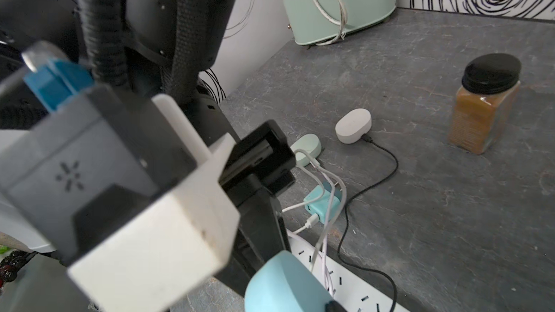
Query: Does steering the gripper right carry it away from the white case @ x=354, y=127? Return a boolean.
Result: False
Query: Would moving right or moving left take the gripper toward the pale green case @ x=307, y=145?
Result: Right.
